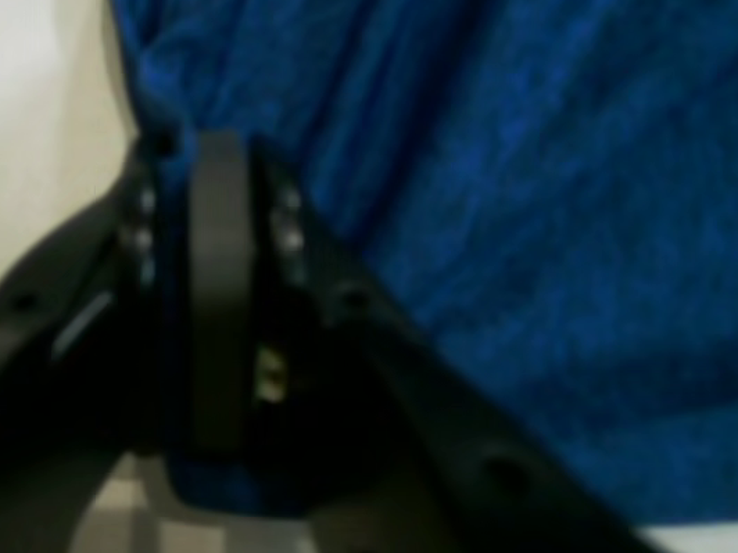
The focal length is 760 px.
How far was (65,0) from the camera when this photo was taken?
0.411 ft

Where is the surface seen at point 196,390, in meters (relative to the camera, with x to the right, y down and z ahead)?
(-0.023, 0.015, 0.100)

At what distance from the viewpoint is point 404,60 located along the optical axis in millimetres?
134

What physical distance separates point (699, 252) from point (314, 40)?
0.072 meters

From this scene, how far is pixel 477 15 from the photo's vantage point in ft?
0.445

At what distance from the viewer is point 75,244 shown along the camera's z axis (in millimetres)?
89

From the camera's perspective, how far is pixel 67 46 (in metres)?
0.124

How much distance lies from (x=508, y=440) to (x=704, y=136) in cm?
9.2

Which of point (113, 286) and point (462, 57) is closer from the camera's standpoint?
point (113, 286)

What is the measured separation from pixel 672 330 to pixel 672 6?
0.183 ft

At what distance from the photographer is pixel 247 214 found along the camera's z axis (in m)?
0.102

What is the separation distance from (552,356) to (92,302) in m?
0.077

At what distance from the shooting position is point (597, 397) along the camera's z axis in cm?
13.3

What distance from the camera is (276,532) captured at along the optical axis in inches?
4.95

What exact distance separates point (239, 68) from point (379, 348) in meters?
0.068

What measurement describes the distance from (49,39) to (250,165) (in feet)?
0.162

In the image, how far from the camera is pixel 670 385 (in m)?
0.136

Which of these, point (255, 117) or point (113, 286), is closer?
point (113, 286)

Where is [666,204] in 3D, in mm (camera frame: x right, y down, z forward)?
(47, -12, 138)

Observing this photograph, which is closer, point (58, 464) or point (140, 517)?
point (58, 464)

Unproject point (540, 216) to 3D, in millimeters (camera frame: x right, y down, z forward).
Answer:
(27, -10, 134)
